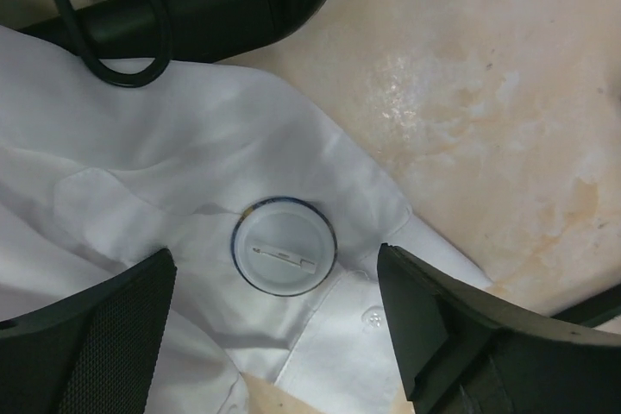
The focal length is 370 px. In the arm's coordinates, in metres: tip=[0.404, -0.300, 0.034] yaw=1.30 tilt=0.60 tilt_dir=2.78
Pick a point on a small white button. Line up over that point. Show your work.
Small white button: at (374, 319)
Spot straight below the gripper: (279, 251)
Gap right in the picture ≈ 0.044 m
Gap up in the picture ≈ -0.035 m
Picture right, in the arm's axes = (cos(yaw), sin(yaw)) = (cos(1.30), sin(1.30)) = (0.267, 0.964)
Picture up, in the arm's axes = (-sin(yaw), cos(yaw)) = (-0.964, 0.267)
Move = gap right · picture right + gap up · picture up = 0.044 · (0.267, 0.964) + (-0.035) · (-0.964, 0.267) = (0.045, 0.033) m
New position = tip + move = (0.404, -0.300) + (0.045, 0.033) = (0.449, -0.267) m
Distance to move = √(0.045² + 0.033²) = 0.056 m
Lined up before moving (within 0.02 m)? 0.056 ≥ 0.02, so no
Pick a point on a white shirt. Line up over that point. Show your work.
White shirt: at (37, 172)
Spot straight below the gripper: (279, 251)
Gap right in the picture ≈ -0.089 m
Gap up in the picture ≈ 0.034 m
Picture right, in the arm's axes = (cos(yaw), sin(yaw)) = (cos(1.30), sin(1.30)) = (0.267, 0.964)
Picture up, in the arm's axes = (-sin(yaw), cos(yaw)) = (-0.964, 0.267)
Move = gap right · picture right + gap up · picture up = -0.089 · (0.267, 0.964) + 0.034 · (-0.964, 0.267) = (-0.057, -0.077) m
New position = tip + move = (0.404, -0.300) + (-0.057, -0.077) = (0.347, -0.377) m
Distance to move = √((-0.057)² + (-0.077)²) = 0.096 m
Lined up before moving (within 0.02 m)? 0.096 ≥ 0.02, so no
